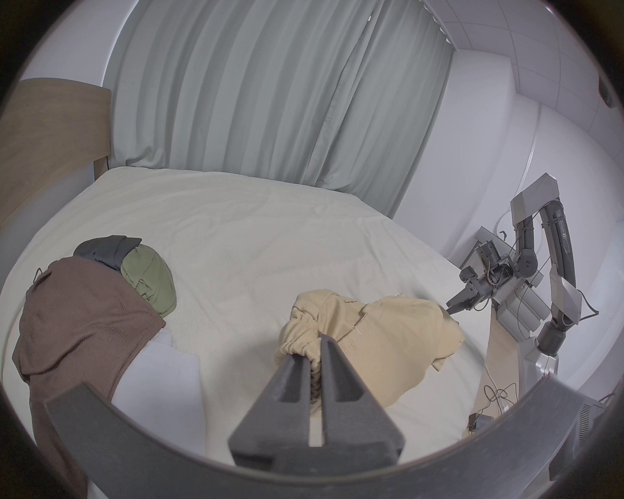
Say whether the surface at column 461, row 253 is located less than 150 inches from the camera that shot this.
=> yep
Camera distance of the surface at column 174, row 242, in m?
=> 0.33 meters
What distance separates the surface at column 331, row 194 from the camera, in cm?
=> 130 centimeters
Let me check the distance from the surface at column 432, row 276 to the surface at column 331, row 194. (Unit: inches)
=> 38 inches
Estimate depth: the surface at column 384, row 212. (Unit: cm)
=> 203 centimeters
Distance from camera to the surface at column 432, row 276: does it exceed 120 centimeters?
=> nope
